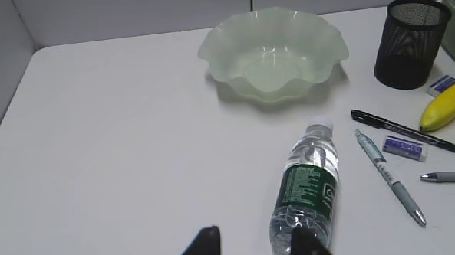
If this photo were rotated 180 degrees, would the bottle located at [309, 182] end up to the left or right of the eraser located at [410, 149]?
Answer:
right
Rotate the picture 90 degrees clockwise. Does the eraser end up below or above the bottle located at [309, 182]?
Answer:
below
